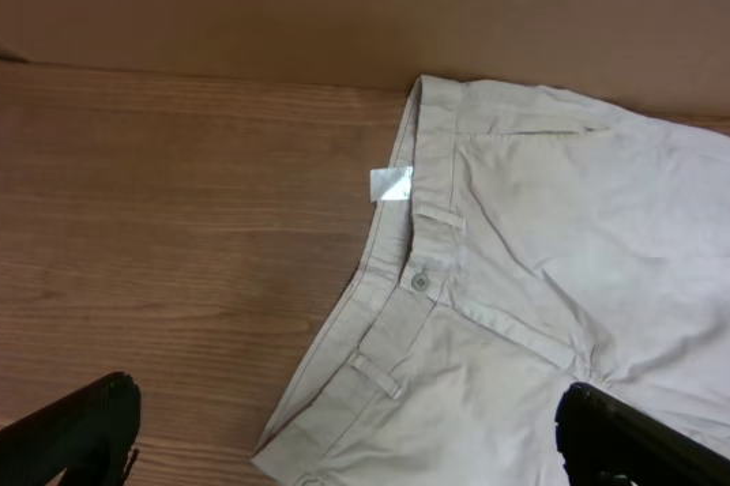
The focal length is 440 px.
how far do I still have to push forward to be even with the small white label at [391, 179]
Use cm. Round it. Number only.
37
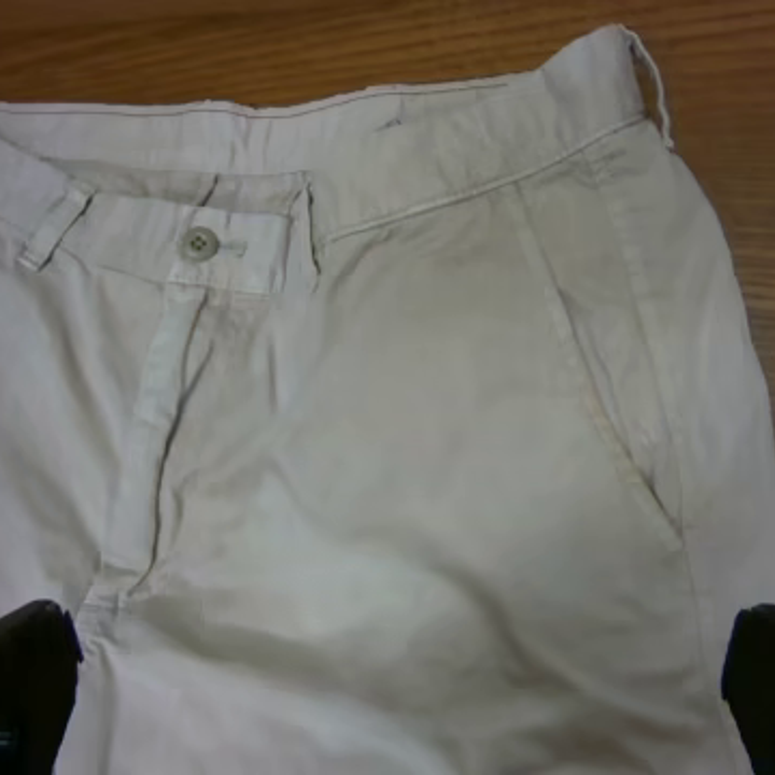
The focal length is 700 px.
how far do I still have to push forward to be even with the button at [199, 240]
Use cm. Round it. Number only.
28
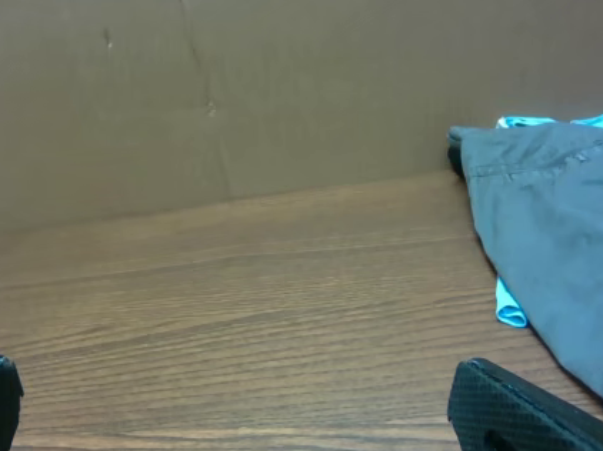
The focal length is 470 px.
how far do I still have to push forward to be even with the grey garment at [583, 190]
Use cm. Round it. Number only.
30
